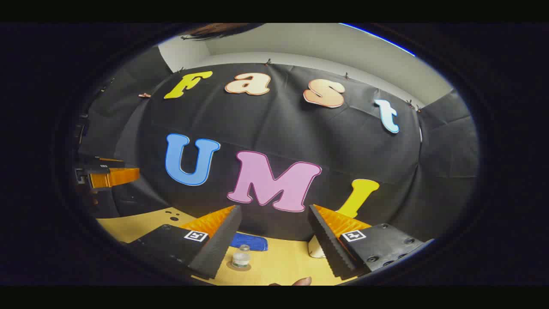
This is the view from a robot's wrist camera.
Input: Work out how far the point at [209, 146] is from the camera's viewpoint. Give it in m.
Output: I'd estimate 0.663 m.
Input: Could you work out the distance between the point at [209, 146] and the point at [177, 108], in m?
Output: Looks like 0.386 m.
Input: Estimate the real-world distance between the point at [225, 157] and the point at [381, 198]. Give it in m.
Output: The distance is about 0.915 m.
Input: Does the gap between the lens and the point at [223, 134] exceed 1.3 m? True or false?
Output: false
